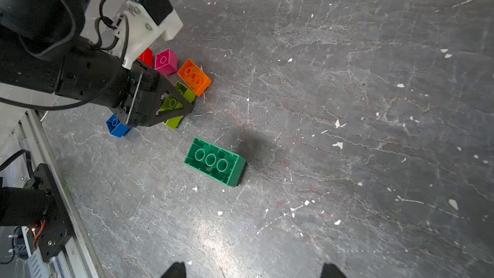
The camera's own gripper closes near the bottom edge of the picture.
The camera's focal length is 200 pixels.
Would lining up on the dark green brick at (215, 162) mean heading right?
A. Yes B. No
B

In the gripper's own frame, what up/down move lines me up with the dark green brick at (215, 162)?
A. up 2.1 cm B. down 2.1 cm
B

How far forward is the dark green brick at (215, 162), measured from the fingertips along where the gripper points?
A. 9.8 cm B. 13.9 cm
B

